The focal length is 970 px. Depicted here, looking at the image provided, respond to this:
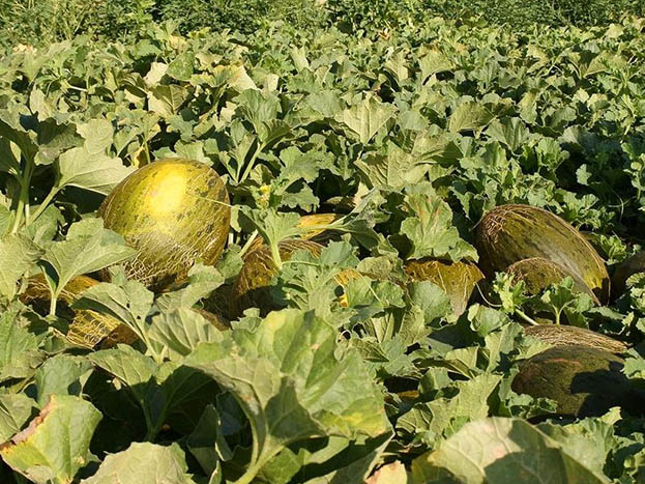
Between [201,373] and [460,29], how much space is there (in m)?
8.44

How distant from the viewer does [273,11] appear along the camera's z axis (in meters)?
11.3

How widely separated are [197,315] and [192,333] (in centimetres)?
3

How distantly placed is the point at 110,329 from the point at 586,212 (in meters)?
2.16

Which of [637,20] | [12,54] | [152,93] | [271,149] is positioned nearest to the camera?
[271,149]

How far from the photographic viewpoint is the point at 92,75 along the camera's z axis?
606 cm

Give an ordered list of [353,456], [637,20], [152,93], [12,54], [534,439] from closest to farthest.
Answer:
1. [534,439]
2. [353,456]
3. [152,93]
4. [12,54]
5. [637,20]

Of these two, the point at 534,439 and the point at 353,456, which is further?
the point at 353,456

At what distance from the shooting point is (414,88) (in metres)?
5.63

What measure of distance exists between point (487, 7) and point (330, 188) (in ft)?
62.6

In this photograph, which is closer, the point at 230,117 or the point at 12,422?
the point at 12,422

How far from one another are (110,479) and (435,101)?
411 centimetres

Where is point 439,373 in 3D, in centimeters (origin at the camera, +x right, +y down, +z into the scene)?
(23, 25, 187)

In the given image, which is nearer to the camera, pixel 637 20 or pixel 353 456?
pixel 353 456

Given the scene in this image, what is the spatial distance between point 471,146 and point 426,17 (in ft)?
25.8

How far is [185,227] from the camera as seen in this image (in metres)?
3.78

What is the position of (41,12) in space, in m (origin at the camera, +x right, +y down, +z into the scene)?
(-3.58, -2.92, 12.42)

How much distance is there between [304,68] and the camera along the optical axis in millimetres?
5821

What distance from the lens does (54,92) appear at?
18.2 ft

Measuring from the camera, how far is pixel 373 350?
75.2 inches

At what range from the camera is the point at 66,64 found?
250 inches

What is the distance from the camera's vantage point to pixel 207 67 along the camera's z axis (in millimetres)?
5819

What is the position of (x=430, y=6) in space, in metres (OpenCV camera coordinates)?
(2.34, -5.11, 21.05)
